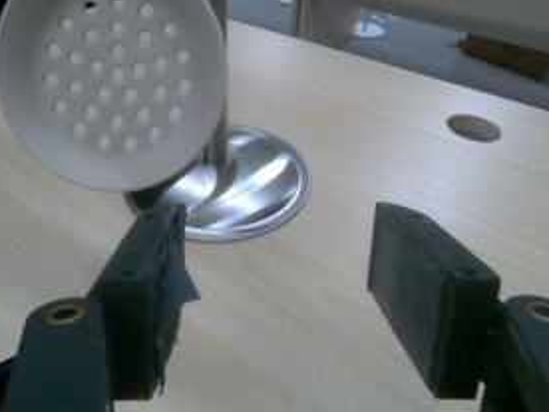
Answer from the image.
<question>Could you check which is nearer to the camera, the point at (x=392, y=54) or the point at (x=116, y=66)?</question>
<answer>the point at (x=116, y=66)</answer>
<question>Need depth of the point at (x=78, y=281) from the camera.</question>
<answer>26.4 cm</answer>
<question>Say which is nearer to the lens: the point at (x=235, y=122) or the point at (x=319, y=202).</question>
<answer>the point at (x=319, y=202)</answer>
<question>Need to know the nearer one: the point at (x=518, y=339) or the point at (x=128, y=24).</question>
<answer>the point at (x=518, y=339)</answer>
